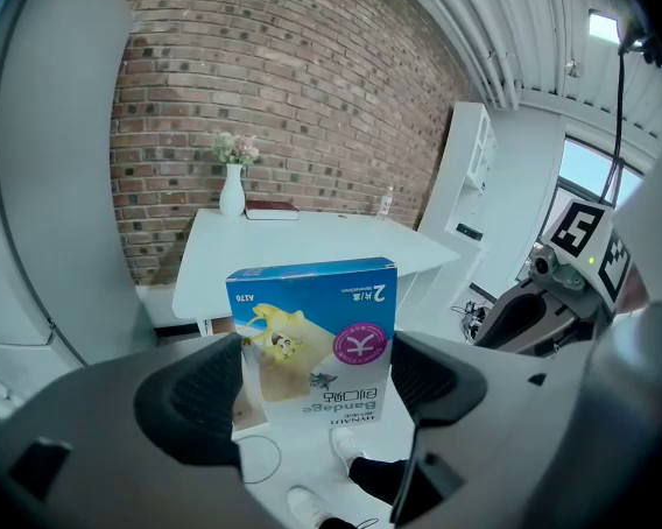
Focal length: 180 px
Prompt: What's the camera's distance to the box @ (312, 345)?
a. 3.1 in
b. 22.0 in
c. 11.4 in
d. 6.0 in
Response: a.

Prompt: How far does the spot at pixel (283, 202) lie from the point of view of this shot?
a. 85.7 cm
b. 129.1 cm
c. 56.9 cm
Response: a.

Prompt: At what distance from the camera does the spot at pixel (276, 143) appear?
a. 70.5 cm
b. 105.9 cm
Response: a.

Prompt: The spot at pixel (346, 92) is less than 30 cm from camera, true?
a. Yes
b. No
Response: b.

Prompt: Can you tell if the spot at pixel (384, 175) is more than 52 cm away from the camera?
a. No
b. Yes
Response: b.

